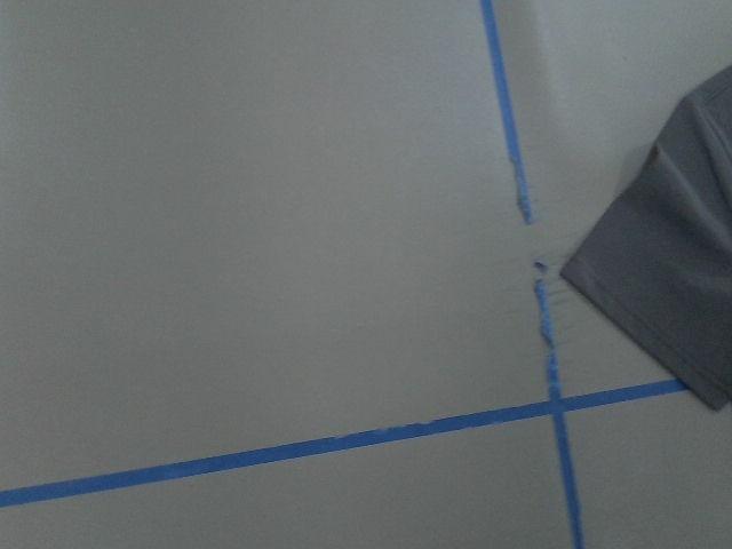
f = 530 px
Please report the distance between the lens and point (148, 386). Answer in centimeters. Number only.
37.1

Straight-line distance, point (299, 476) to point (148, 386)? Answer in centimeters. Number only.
12.3

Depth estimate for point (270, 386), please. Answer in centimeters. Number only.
38.2

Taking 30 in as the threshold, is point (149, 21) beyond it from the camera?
no

